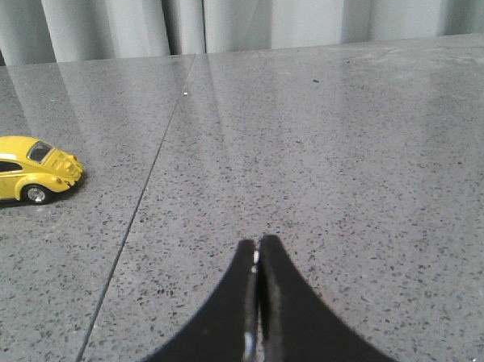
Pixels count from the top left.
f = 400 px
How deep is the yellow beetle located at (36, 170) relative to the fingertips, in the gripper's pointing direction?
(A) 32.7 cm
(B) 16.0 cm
(B)
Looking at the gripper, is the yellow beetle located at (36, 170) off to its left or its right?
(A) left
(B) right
(A)
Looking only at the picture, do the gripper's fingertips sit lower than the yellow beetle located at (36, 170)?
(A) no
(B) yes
(B)
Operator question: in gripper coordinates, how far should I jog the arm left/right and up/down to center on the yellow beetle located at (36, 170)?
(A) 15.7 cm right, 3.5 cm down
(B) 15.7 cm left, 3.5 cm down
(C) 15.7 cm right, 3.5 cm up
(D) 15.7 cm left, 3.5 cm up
(B)
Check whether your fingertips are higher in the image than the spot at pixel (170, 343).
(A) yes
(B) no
(A)
